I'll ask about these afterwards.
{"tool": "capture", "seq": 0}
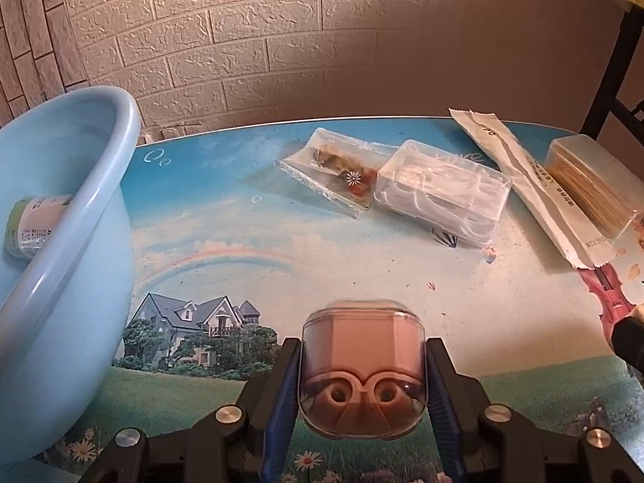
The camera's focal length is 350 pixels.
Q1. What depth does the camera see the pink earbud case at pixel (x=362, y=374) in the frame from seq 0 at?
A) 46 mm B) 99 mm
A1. B

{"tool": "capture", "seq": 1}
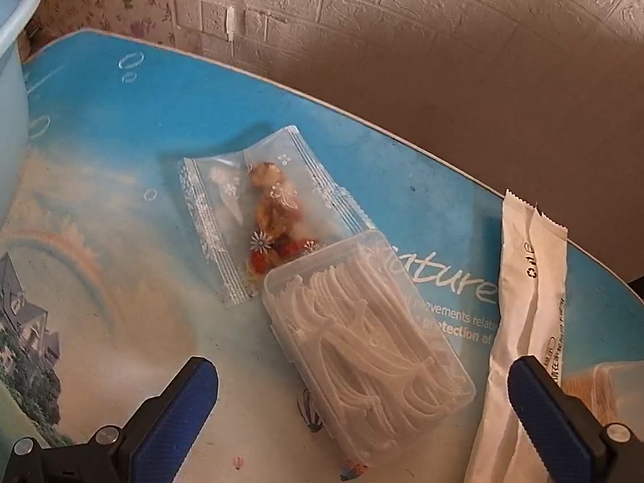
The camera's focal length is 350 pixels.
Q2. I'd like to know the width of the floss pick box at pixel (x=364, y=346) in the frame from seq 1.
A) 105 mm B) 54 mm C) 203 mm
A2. B

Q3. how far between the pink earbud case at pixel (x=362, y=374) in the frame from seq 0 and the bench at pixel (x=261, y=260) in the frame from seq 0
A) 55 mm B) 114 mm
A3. B

